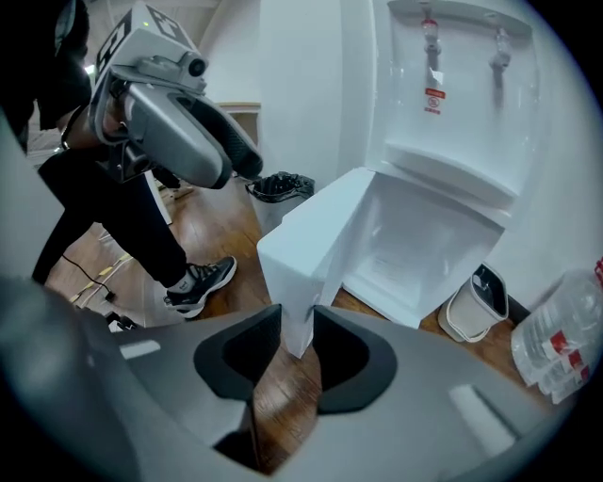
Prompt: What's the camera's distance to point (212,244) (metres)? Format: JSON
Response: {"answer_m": 0.647}

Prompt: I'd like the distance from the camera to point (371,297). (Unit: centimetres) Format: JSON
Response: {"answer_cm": 39.1}

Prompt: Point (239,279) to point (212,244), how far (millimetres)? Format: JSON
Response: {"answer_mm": 293}

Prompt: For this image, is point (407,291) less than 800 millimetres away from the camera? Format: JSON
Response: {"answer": true}

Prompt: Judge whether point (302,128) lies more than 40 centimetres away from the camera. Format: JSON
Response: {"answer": true}

